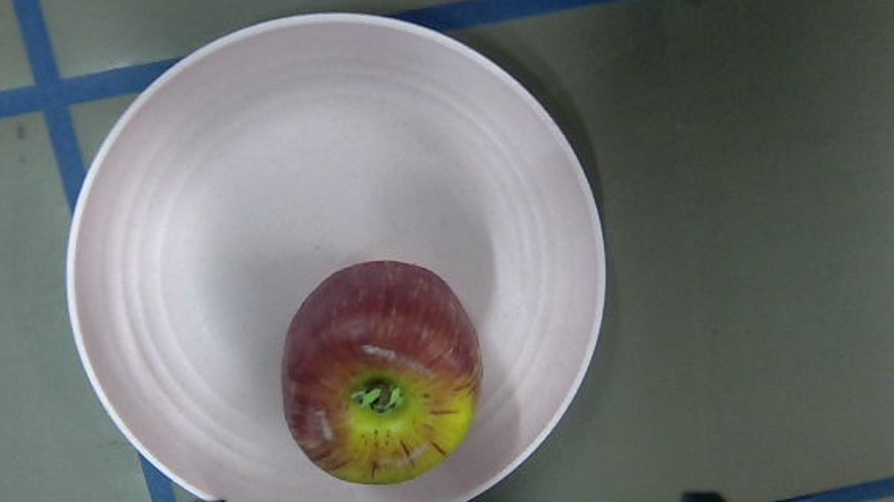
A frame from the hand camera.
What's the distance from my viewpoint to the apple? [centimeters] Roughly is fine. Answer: About 23 centimetres.
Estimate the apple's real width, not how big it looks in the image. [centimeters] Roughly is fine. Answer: About 6 centimetres.
